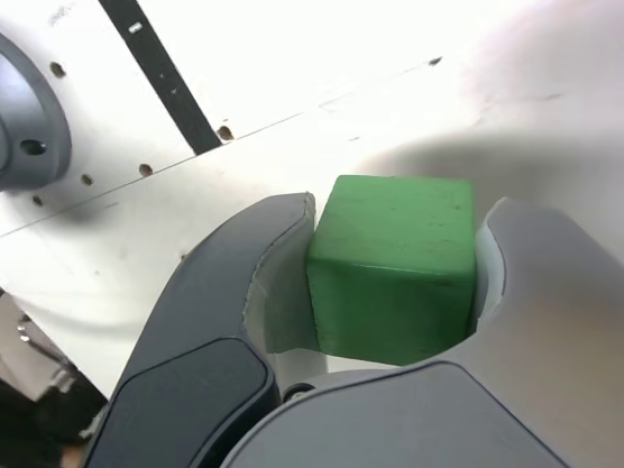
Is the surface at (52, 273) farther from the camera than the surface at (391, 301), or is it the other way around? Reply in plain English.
The surface at (52, 273) is further away.
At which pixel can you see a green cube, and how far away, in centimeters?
(393, 265), 10.1 cm
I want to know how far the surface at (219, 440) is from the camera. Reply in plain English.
Looks like 6.2 cm.
